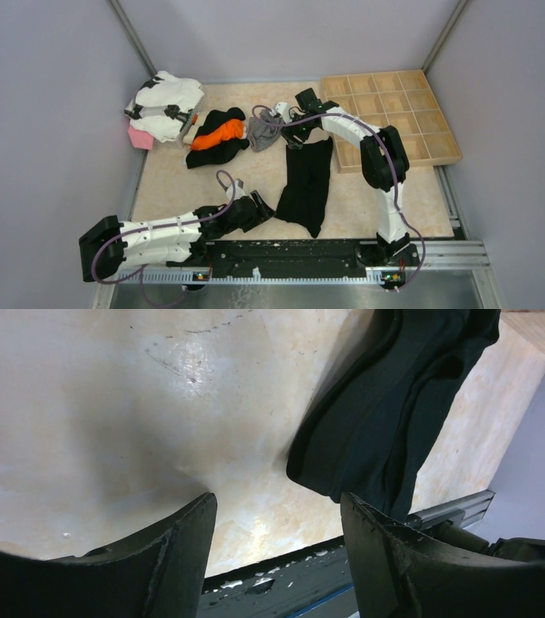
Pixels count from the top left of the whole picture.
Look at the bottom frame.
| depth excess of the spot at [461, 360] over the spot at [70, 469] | 97 mm |
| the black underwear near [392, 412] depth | 221 mm |
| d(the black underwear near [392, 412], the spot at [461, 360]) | 59 mm |
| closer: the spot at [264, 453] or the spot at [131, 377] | the spot at [131, 377] |
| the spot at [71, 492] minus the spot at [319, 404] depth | -65 mm |
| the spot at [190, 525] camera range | 107 mm |
